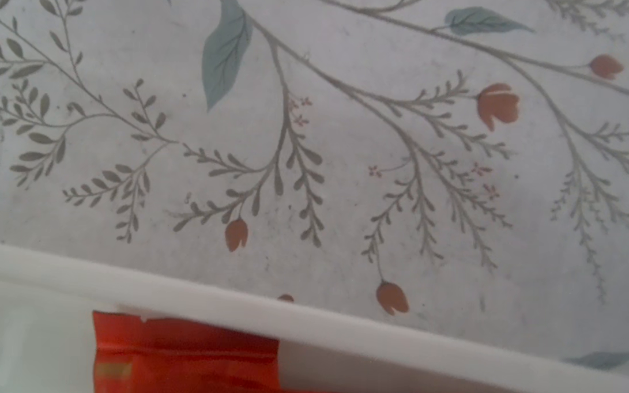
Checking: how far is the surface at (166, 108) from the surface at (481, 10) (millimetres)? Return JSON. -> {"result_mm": 120}
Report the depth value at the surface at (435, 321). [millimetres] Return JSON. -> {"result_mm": 140}
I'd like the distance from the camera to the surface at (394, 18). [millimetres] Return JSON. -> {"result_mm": 156}
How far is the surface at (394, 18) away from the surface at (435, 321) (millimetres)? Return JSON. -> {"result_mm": 103}
